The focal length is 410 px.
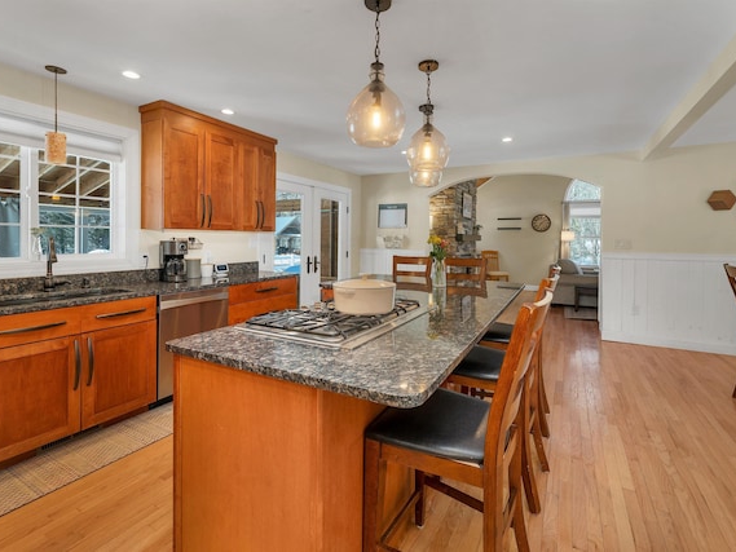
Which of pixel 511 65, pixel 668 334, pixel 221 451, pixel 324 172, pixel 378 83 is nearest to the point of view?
pixel 221 451

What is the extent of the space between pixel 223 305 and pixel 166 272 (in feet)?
2.05

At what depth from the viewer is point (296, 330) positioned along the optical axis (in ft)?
4.61

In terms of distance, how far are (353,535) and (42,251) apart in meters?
2.81

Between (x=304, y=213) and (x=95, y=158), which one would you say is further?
(x=304, y=213)

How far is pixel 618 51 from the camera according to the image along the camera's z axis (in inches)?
92.1

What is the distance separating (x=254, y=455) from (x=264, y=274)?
9.57ft

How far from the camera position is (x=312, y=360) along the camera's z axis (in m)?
1.13

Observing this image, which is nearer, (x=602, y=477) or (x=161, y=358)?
(x=602, y=477)

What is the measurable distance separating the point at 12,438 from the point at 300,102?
2.84 meters

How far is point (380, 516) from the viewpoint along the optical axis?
1.38 meters

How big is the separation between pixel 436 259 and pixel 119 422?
2.35 meters

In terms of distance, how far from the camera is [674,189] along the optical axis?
4.49 meters

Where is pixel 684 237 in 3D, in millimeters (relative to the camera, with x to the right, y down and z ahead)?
(3550, -434, 4473)

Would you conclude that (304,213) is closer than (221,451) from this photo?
No

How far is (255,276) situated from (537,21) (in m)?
2.95

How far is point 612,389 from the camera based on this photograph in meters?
3.28

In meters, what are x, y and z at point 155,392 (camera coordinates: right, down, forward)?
(-1.47, 0.81, 2.85)

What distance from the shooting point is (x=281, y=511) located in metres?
1.14

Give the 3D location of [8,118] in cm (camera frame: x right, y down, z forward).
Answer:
(-229, -101, 264)

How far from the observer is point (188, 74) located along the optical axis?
2.74 metres

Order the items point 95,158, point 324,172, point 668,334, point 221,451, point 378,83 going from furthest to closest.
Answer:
1. point 324,172
2. point 668,334
3. point 95,158
4. point 378,83
5. point 221,451

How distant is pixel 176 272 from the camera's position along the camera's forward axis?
11.3ft
